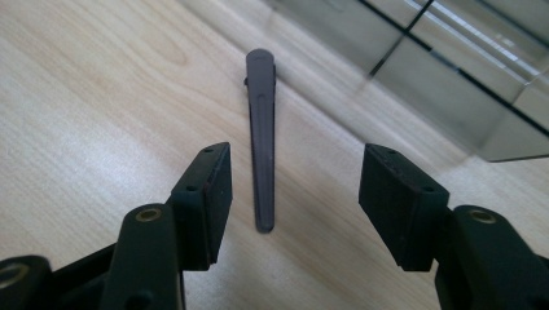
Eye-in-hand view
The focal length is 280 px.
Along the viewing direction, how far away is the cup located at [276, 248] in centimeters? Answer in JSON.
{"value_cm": null}

